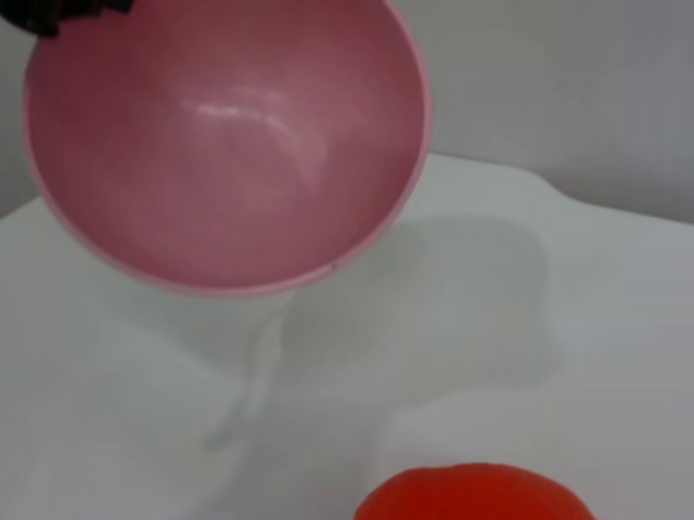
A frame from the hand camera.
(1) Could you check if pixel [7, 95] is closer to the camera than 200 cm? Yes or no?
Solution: Yes.
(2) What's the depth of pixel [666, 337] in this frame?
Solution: 31.7 cm.
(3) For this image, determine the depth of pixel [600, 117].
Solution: 39.5 cm.
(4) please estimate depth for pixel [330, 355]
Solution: 35.3 cm.
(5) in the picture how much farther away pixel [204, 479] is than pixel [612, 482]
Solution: 4.2 cm.
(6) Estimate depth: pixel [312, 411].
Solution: 32.6 cm.
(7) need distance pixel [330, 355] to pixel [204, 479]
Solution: 8.9 cm.
